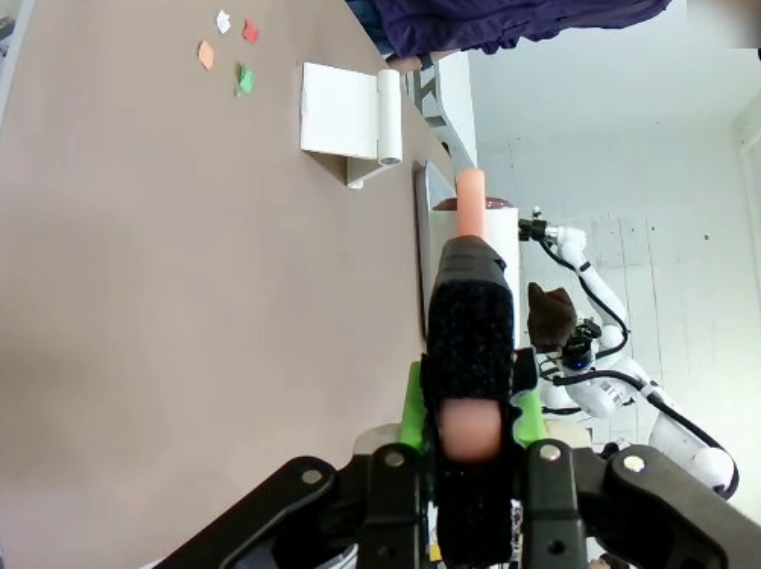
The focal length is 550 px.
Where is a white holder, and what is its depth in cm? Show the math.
Position in the image: (348, 110)
Edges: (301, 125), (400, 125)
Size in the image = 400 − 301 = 99 px
Real size ≈ 10.8 cm
Depth = focal length × real size / size in the image = 550 × 10.8 / 99 = 60.0 cm
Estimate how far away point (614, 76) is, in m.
3.460
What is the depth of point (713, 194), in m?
3.830
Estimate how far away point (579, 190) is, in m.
4.149
